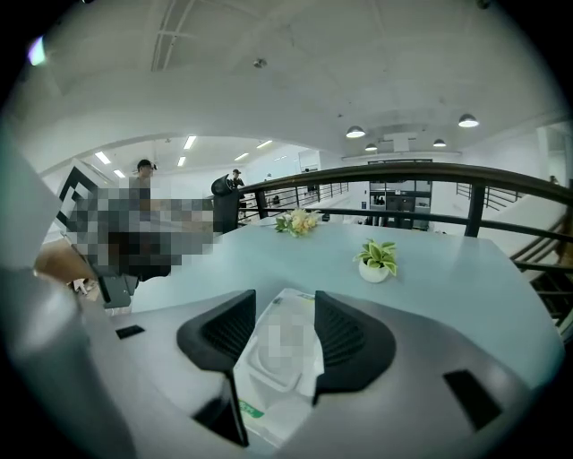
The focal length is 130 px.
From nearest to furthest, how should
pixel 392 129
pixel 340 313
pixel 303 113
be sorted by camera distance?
pixel 340 313
pixel 303 113
pixel 392 129

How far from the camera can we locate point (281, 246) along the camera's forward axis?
0.471m

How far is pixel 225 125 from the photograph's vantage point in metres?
2.030

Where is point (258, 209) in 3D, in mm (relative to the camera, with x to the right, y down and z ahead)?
(-276, -152, 1213)

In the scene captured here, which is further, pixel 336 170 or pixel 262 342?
pixel 336 170

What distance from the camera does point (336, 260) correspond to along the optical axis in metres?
0.344

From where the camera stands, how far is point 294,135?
128.70 inches

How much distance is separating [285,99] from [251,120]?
112.5 centimetres

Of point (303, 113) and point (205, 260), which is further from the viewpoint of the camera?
point (303, 113)

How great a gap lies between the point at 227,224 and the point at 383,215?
1.200 metres

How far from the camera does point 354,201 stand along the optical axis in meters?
6.253

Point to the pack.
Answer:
(279, 364)

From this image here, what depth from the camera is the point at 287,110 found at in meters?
2.761

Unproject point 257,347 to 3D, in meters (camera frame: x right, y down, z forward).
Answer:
(-0.037, 0.144, 0.126)

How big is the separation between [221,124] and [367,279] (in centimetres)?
295.5

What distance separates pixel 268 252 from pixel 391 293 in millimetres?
363

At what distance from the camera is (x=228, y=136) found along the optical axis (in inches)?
87.44

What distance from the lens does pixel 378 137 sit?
419.3 cm
